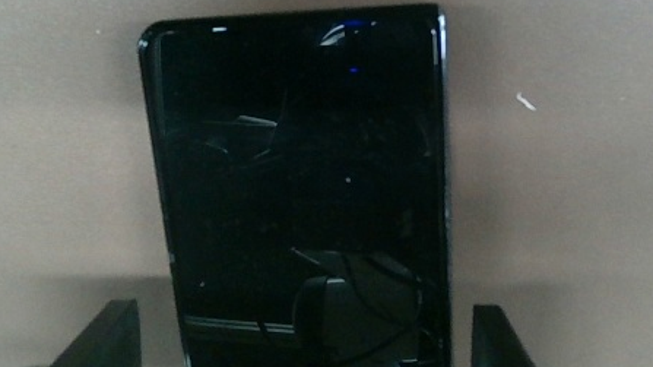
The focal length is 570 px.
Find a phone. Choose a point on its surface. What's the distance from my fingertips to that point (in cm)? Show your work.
Where the fingertips would meet: at (311, 318), depth ≈ 16.4 cm
Phone: at (297, 123), depth ≈ 13.1 cm
Ahead = object depth - fingertip depth = 13.1 - 16.4 = -3.3 cm
Right of the fingertips ≈ -0.1 cm
Down from the fingertips ≈ -5.7 cm
Straight-line distance = √(ahead² + right² + down²) = √((-3.3)² + (-0.1)² + (-5.7)²) = 6.6 cm
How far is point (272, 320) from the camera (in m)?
0.143
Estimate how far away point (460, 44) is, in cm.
14.0
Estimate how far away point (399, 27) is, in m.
0.125
